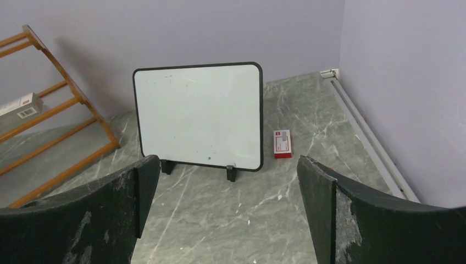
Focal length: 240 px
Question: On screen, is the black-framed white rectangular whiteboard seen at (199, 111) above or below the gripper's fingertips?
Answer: In the shot, the black-framed white rectangular whiteboard seen at (199, 111) is above the gripper's fingertips.

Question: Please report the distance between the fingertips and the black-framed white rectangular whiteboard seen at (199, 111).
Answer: Looks like 0.353 m.

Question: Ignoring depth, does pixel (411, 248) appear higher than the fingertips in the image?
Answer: No.

